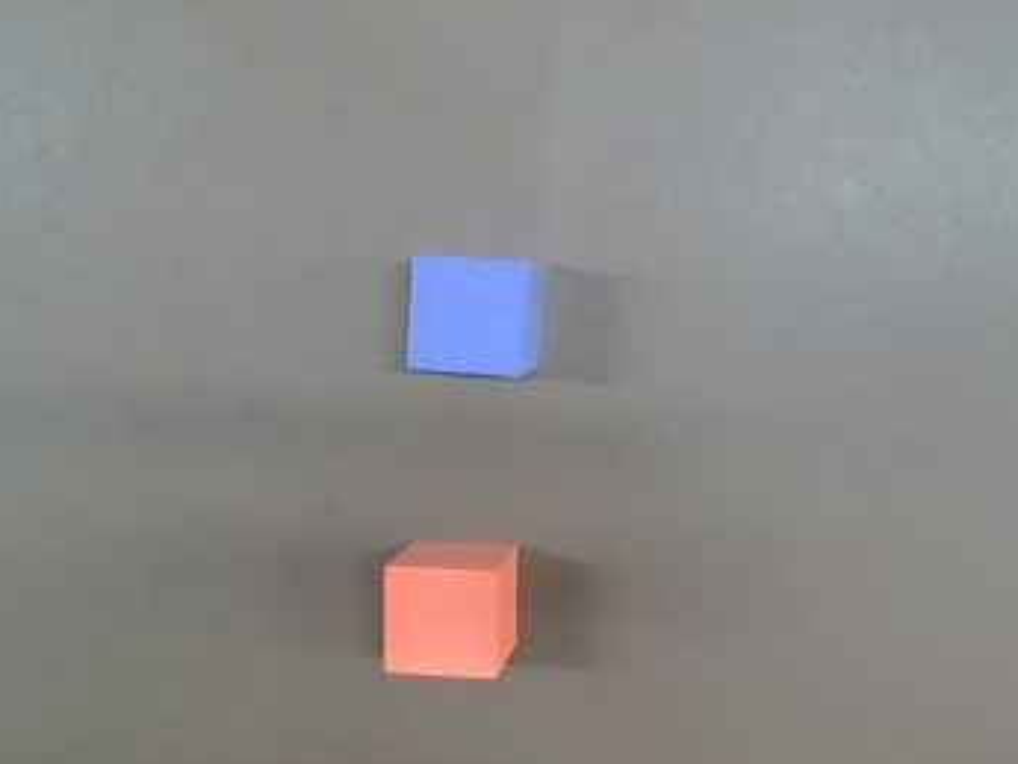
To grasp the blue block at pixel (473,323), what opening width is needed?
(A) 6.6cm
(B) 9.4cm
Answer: (A) 6.6cm
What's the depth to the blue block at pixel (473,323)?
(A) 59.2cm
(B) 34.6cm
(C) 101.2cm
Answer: (A) 59.2cm
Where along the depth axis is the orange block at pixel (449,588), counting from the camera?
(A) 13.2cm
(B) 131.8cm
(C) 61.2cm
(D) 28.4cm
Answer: (C) 61.2cm
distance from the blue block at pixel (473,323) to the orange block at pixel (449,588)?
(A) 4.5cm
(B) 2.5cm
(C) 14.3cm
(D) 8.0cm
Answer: (C) 14.3cm
